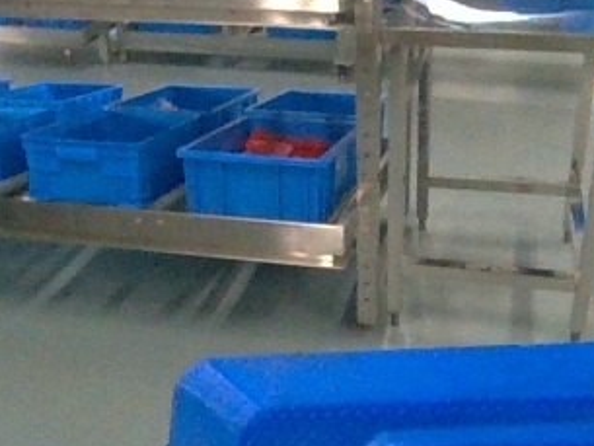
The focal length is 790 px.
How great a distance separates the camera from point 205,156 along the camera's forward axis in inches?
71.49

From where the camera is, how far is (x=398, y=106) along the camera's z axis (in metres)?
1.78

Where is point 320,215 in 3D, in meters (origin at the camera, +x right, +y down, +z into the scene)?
(0.056, -0.017, 1.809)

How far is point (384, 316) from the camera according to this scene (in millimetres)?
2070

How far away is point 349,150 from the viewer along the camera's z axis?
197.7cm

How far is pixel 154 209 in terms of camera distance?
190.4cm

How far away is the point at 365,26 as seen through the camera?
1669 millimetres

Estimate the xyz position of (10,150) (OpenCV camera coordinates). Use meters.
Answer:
(-0.760, -0.191, 2.178)

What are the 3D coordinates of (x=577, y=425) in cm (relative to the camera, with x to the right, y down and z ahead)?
(2.3, 1.6, 6.1)

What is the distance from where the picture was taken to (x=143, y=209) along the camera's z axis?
190.1 cm

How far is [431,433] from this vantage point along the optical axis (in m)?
0.06

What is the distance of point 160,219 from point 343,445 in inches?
72.71

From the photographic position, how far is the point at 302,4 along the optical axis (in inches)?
61.94
